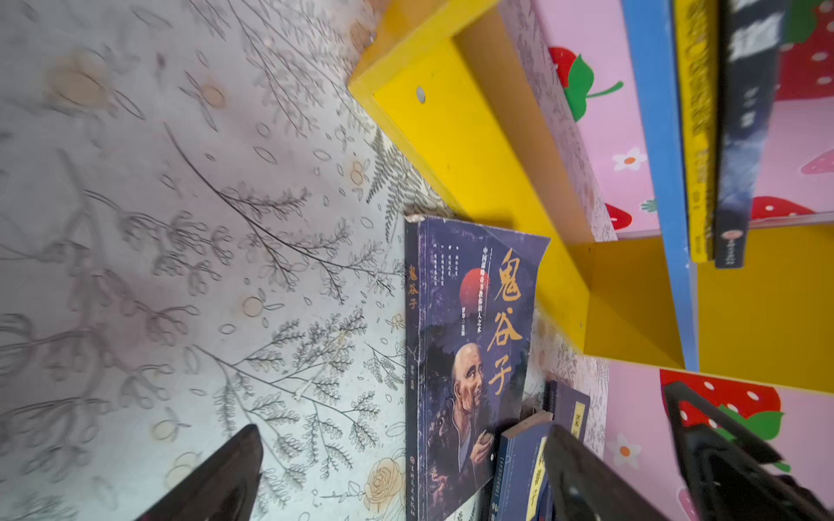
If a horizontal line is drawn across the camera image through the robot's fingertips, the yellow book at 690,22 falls above it.
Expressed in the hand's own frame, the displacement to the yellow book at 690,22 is 10.6 cm to the right, 11.6 cm up and 7.1 cm forward.
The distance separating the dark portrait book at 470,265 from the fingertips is 16.1 cm.
